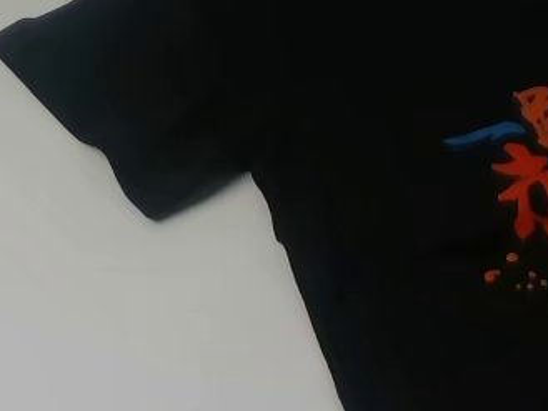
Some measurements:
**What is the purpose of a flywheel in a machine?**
A flywheel stores rotational energy and helps to keep the speed of the machine steady.

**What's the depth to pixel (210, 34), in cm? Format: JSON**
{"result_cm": 59.7}

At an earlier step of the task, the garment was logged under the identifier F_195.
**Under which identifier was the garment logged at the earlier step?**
The garment was logged under the identifier F_195.

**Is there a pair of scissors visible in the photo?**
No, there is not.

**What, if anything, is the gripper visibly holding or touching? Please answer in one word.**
Nothing

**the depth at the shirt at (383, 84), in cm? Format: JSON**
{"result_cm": 57.5}

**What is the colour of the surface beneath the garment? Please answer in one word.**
White

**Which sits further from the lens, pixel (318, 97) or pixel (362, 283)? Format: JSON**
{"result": "pixel (318, 97)"}

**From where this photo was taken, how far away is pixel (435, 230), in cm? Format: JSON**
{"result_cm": 50.5}

